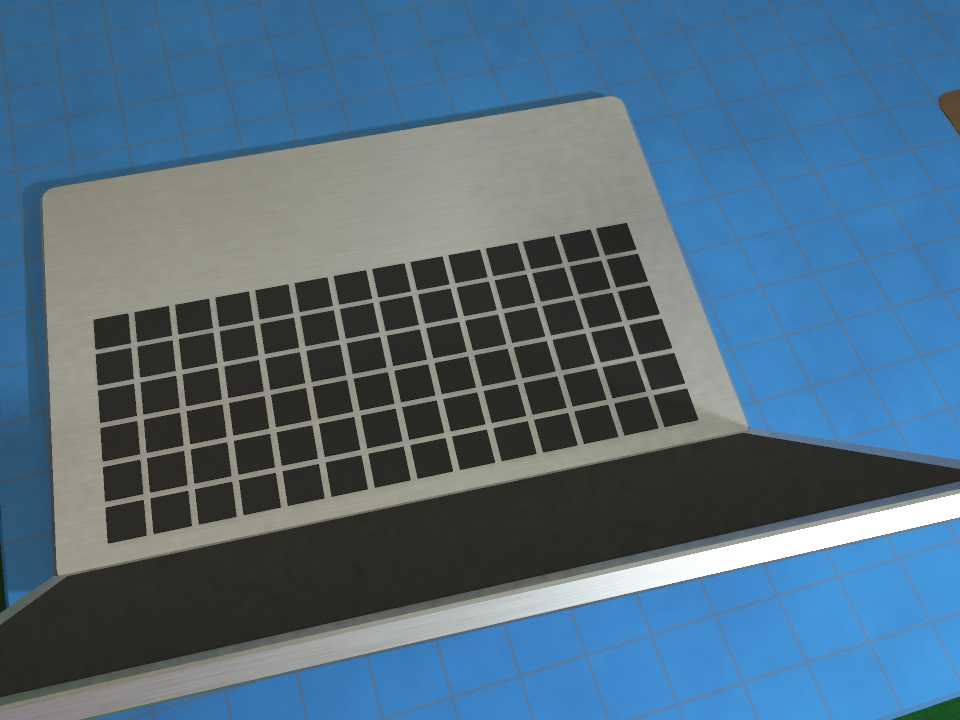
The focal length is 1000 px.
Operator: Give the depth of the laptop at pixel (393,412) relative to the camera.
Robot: 45.1 centimeters
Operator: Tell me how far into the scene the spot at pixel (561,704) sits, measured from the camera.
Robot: 40.6 centimeters
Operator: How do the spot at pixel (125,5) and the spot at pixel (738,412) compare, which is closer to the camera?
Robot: the spot at pixel (738,412)
